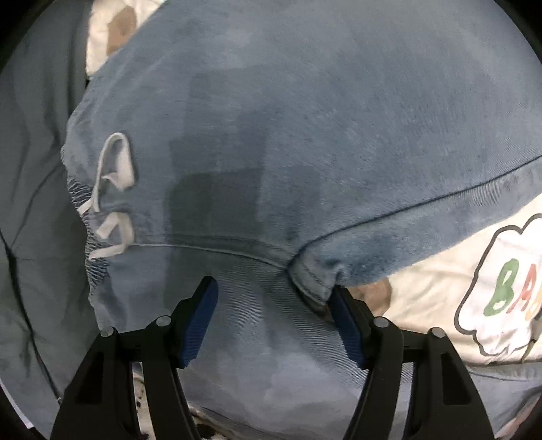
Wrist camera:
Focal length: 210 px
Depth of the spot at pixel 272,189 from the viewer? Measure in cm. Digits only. 9.7
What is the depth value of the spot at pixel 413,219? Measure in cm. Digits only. 8.2
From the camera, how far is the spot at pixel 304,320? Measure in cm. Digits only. 10.2
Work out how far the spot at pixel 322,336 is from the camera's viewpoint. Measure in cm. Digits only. 9.9
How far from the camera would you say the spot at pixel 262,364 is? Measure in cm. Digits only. 10.3
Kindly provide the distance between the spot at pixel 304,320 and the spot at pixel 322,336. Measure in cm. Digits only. 1.4
